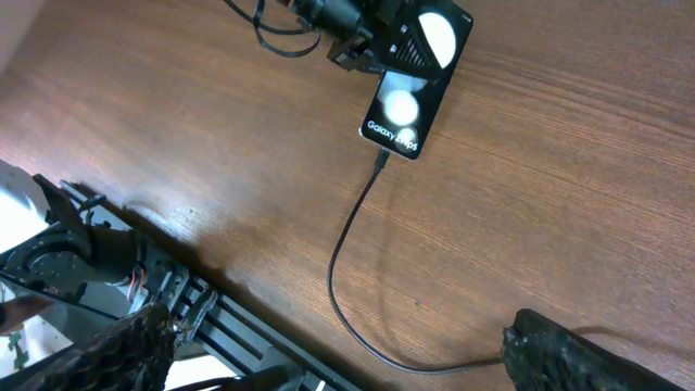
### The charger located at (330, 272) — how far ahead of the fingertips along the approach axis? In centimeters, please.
23.2 centimeters or so.

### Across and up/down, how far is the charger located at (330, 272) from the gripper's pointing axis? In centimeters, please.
Move the gripper 1.6 centimeters to the left and 15.8 centimeters down.

